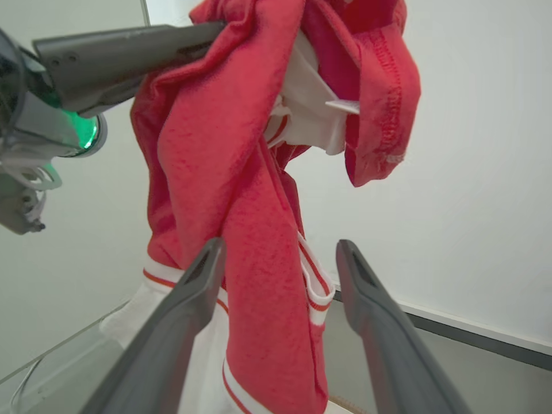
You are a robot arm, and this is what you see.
From the lens, the spot at x=159, y=224 is about 14.9 cm away.
The camera sees the spot at x=430, y=278 at a depth of 66.7 cm.
The vector from the spot at x=430, y=278 to the spot at x=136, y=226 has a length of 80.8 cm.
Between the spot at x=99, y=161 and the spot at x=170, y=206, the greater distance from the camera belongs to the spot at x=99, y=161.
The distance between the lens and the spot at x=68, y=42 is 11.0 cm.
The distance of the spot at x=99, y=161 from the spot at x=68, y=42 is about 71.2 cm.
The spot at x=136, y=226 has a depth from the camera of 81.2 cm.
In camera coordinates, the spot at x=318, y=186 has a depth of 78.0 cm.
